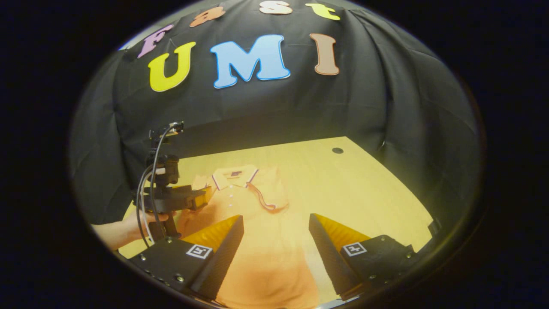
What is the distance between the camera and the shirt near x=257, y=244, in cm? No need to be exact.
25cm
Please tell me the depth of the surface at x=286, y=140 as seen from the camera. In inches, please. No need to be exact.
28in
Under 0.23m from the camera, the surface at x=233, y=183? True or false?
false
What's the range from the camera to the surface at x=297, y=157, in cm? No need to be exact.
58cm
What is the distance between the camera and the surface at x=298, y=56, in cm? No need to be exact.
48cm
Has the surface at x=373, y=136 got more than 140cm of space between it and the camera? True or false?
false
